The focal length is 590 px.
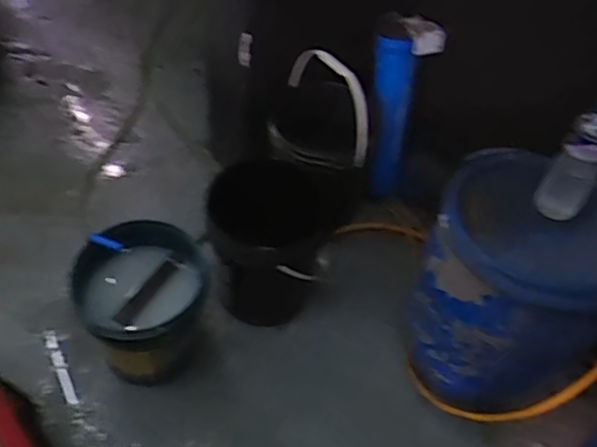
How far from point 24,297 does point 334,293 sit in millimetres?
827

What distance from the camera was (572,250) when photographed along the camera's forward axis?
3.935 ft

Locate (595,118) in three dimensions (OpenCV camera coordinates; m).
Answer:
(0.521, -0.186, 1.071)

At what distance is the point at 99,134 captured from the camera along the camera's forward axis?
2059mm

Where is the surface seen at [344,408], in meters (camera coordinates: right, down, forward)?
(0.116, 0.480, 1.564)

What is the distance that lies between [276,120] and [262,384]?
758 mm

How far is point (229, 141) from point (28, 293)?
30.53 inches

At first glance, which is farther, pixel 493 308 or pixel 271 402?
pixel 271 402

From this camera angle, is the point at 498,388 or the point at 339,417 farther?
the point at 339,417

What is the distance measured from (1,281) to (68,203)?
35.1 centimetres

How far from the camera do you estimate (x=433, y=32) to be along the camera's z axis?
1698 mm

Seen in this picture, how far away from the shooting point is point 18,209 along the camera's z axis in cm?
195.5

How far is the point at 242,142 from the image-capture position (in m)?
1.85

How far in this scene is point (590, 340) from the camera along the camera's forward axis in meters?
1.22

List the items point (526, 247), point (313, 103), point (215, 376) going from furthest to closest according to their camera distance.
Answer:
point (313, 103)
point (215, 376)
point (526, 247)

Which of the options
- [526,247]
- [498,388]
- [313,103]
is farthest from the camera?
[313,103]

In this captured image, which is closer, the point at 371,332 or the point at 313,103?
the point at 371,332

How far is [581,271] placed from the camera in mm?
1185

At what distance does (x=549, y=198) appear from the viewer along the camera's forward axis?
1.22 metres

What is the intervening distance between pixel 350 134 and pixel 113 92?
1052mm

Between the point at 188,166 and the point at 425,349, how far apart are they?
42.38 inches

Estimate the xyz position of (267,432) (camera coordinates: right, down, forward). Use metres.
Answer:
(-0.080, 0.531, 1.521)

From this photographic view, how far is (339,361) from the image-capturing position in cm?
159.3
